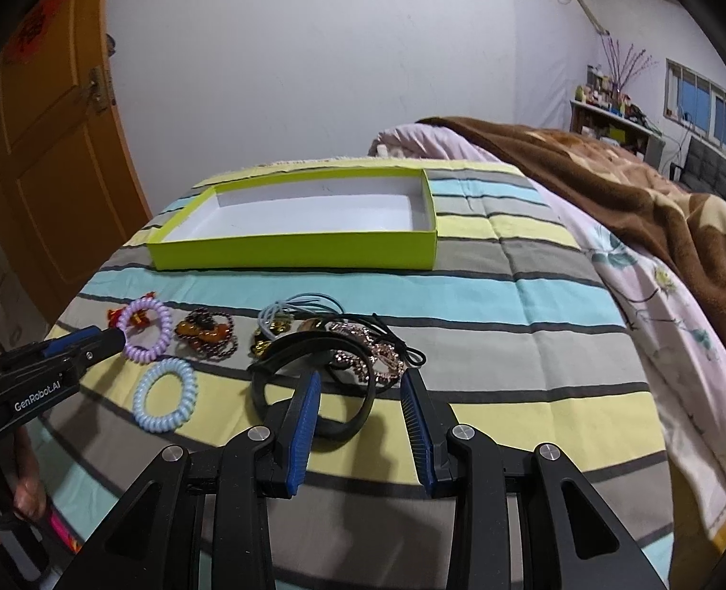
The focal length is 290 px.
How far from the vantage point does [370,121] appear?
49.44 inches

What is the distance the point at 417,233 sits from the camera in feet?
0.667

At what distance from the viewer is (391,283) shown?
0.217 m

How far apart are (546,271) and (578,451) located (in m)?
0.151

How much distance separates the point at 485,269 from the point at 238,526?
22.7cm

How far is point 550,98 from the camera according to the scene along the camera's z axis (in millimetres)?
1404

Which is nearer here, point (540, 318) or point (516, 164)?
point (540, 318)

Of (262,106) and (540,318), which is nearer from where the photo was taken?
(540,318)

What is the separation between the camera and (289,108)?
109.6 cm

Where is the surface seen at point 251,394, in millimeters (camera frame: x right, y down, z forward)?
(-63, 56, 150)

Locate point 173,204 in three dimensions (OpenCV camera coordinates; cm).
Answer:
(-33.1, -16.1, 41.9)

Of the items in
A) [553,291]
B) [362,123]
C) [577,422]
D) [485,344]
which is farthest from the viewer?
[362,123]

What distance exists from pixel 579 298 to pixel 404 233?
15.0cm

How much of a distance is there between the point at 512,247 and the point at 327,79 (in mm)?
1276

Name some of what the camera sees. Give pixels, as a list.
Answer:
- black band [360,413]

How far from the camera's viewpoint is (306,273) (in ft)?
0.764

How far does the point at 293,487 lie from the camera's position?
64 millimetres

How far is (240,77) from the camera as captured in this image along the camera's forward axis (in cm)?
92.3
